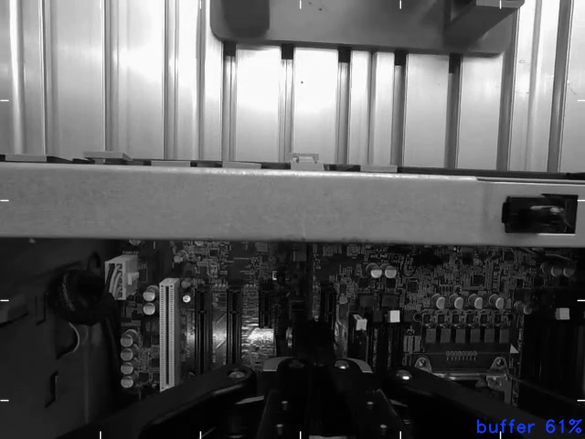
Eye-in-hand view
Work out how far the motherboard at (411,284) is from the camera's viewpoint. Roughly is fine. Roughly 10 inches from the viewpoint.
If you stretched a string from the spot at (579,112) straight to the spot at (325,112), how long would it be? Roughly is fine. Close to 7 inches.
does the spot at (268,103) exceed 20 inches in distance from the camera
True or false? False.
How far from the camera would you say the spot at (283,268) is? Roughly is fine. Estimated at 9 inches.
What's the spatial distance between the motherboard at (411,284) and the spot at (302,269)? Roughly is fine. Best guess: 3 inches.
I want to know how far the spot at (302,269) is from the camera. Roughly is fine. Estimated at 9 inches.
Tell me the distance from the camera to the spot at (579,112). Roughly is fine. Maybe 10 inches.
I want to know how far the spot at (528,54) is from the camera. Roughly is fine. It's 10 inches away.
